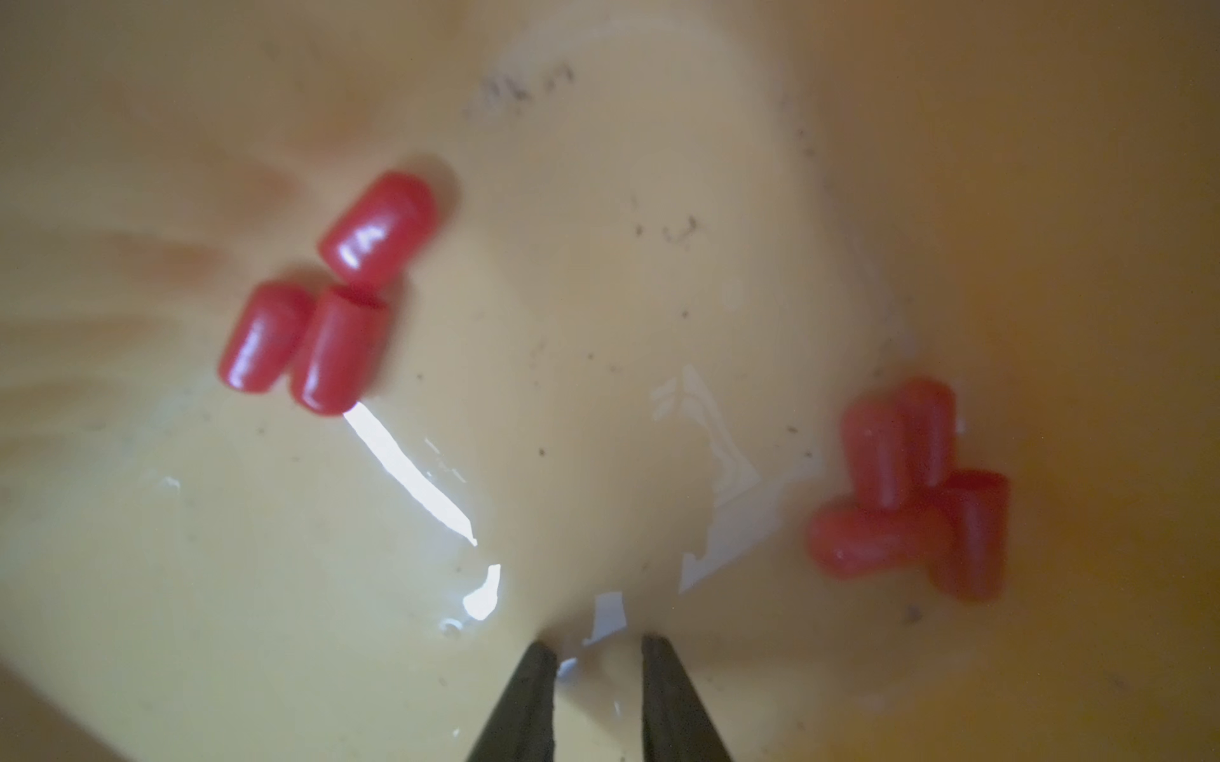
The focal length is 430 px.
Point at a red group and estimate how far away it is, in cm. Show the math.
Pixel: (324, 337)
Edges: (289, 384), (379, 177)
Size in pixels = sqrt((379 - 289)**2 + (384 - 177)**2) = 226 px
True size ~ 3.6 cm
Distance from the camera = focal length * true size / size in pixels = 430 * 3.6 / 226 = 6.8 cm
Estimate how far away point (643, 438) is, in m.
0.079
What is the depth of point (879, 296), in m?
0.075
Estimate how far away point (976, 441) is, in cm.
8.0
